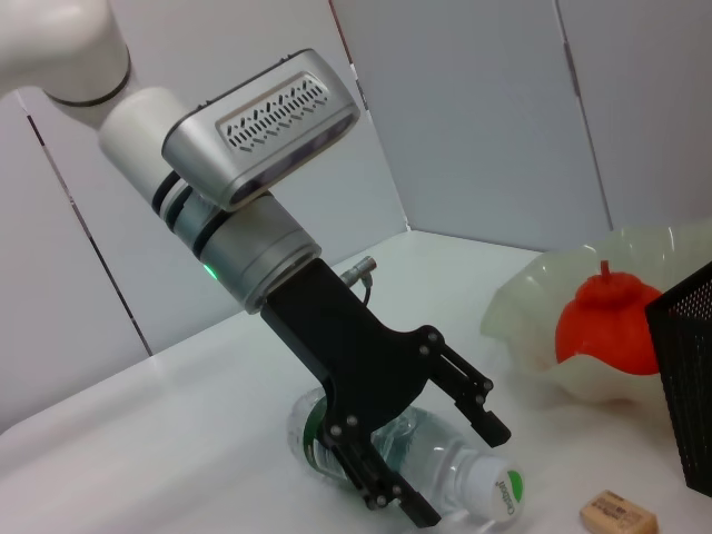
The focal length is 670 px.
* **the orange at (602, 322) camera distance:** 0.45 m.
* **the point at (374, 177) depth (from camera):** 0.97 m.
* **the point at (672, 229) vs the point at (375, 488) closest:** The point at (375, 488).
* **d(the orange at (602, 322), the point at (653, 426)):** 0.07 m.
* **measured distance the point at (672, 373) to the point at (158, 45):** 0.72 m.
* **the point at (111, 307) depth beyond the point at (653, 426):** 0.45 m.
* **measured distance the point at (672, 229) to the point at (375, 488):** 0.35 m.
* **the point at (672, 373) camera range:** 0.33 m.
